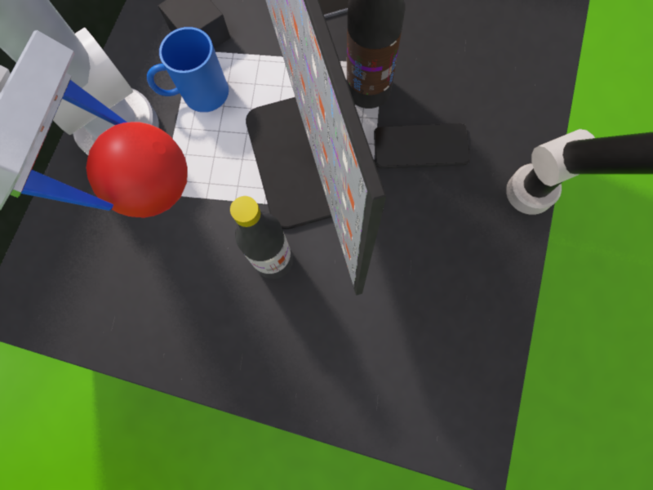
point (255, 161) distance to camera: 0.777 meters.
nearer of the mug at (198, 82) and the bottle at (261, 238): The bottle.
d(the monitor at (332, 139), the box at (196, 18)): 0.559 meters.
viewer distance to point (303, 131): 0.778 meters.
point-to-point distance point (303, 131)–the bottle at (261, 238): 0.281 meters.
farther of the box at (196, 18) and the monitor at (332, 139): The box.
